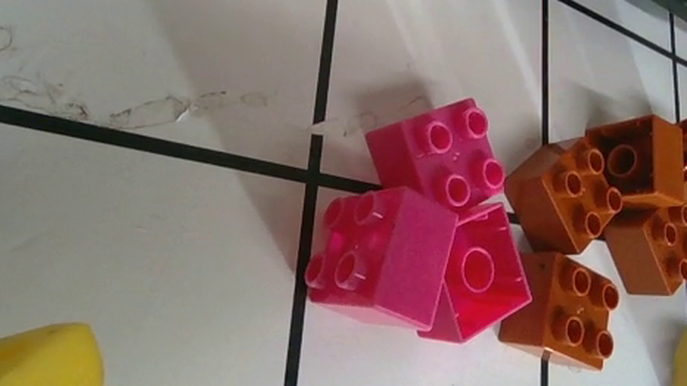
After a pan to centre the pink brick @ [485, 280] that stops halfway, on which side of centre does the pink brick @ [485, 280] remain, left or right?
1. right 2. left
1
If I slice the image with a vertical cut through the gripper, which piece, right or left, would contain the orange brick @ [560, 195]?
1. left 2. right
2
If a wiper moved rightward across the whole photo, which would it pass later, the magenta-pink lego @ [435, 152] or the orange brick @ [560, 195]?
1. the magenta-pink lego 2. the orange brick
2
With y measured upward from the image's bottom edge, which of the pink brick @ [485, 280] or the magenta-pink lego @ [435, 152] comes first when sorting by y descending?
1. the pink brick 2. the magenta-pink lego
2
